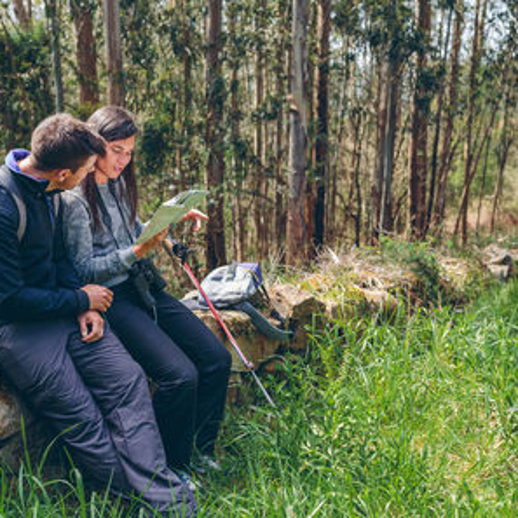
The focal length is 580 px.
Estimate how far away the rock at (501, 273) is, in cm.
573.2
